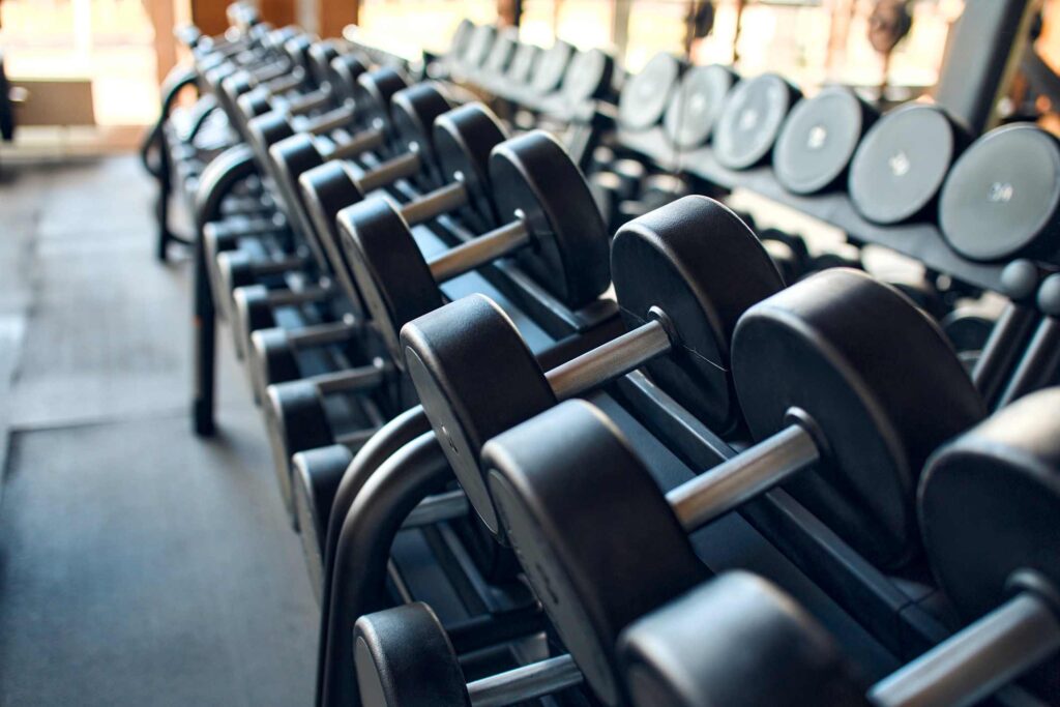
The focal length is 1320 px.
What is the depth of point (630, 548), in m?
0.746
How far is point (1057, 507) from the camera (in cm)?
69.0
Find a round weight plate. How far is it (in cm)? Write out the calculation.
Position in the image: (855, 398)
Opposite edges: (806, 278), (915, 548)
Span in pixels = √((915 - 806)² + (548 - 278)²) = 291 px
Actual span ≈ 17.5 cm
Distance from the camera = focal length × actual span / span in pixels = 1320 × 17.5 / 291 = 79.4 cm
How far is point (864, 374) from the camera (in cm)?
78.0
